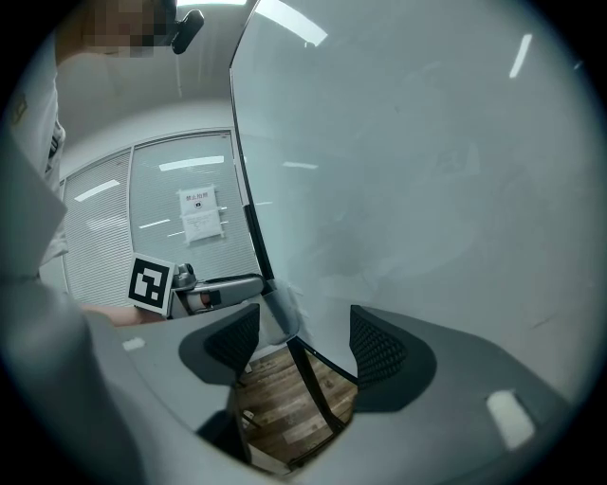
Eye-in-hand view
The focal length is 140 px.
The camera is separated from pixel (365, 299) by 116 millimetres.
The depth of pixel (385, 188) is 82 millimetres.
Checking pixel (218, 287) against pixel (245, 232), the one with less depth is pixel (218, 287).
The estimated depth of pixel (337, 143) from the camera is 100 millimetres.
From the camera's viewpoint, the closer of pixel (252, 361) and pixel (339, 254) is pixel (339, 254).
